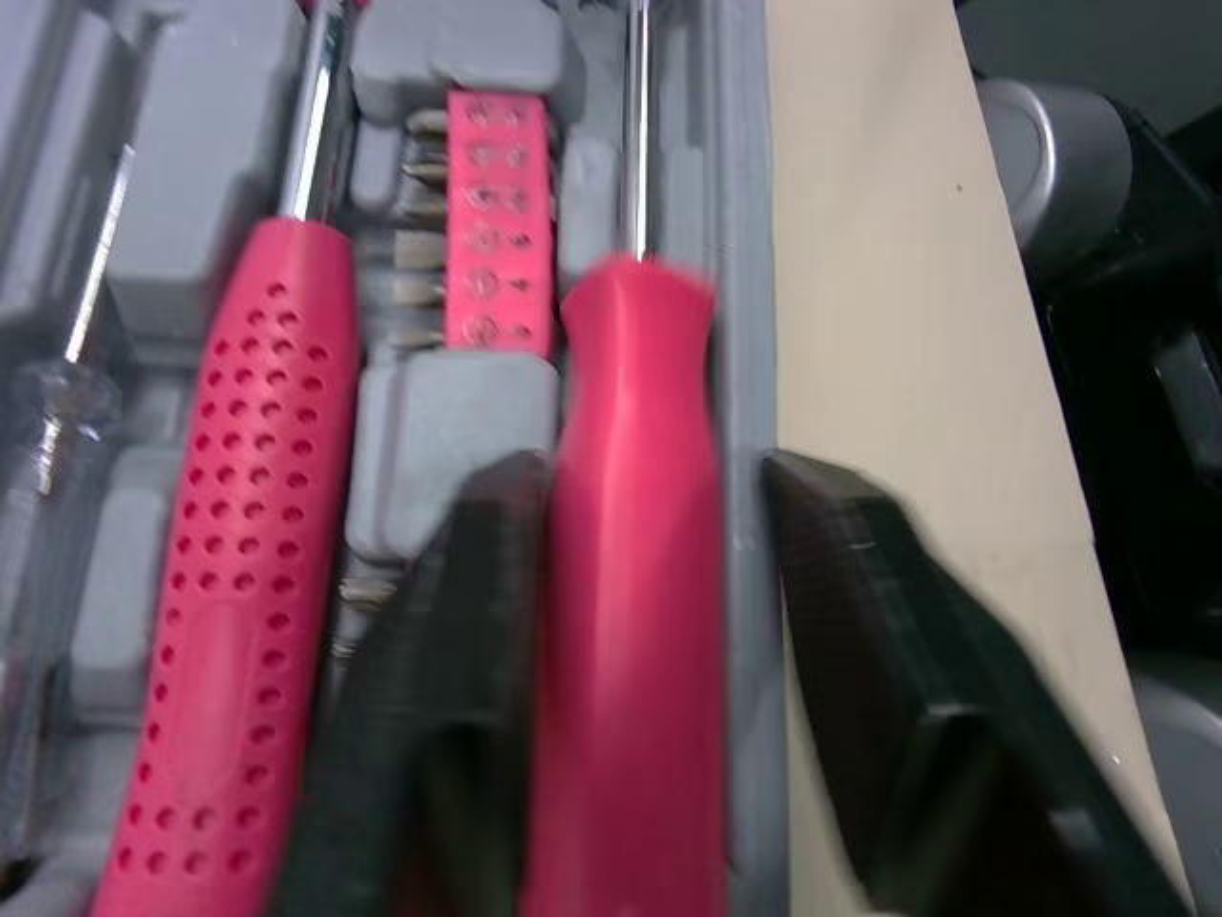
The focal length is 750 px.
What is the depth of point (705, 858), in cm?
8.1
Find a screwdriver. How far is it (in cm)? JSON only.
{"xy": [210, 801], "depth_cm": 8.3}
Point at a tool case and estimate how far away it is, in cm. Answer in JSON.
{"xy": [222, 65], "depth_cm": 11.5}
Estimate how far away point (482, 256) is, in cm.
10.9
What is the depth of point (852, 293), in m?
0.14
